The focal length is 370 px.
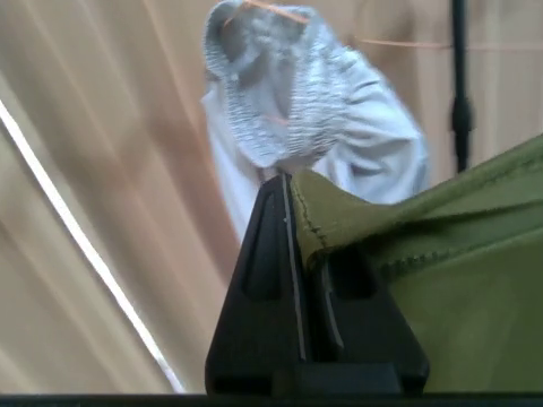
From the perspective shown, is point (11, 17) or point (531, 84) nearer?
point (11, 17)

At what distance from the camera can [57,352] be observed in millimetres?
730

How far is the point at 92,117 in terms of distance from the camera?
584 mm

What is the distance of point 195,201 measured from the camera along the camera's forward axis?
70.5 centimetres

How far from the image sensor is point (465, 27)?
61.2cm

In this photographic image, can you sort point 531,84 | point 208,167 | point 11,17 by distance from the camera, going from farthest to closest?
point 531,84 > point 208,167 > point 11,17

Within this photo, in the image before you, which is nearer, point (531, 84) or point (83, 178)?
point (83, 178)

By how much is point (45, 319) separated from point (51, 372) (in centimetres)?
13.1

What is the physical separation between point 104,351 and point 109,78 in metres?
0.56

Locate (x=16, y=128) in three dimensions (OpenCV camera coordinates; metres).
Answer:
(-0.388, -0.114, 0.552)

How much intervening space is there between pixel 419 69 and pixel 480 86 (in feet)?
0.61

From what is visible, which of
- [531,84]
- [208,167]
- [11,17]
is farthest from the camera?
[531,84]

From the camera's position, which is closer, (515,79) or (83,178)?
(83,178)

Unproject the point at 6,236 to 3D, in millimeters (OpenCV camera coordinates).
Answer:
(-449, 56, 614)

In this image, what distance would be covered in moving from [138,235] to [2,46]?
35.8 centimetres

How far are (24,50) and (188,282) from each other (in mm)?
497

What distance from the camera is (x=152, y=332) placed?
79.1 cm

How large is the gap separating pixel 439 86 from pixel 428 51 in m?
0.09

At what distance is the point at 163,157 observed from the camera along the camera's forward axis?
0.65 metres

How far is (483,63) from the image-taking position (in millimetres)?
820

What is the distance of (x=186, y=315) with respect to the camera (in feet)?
2.65

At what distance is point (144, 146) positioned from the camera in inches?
24.84

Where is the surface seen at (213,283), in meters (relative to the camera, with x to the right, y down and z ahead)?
(-0.127, 0.172, 0.799)
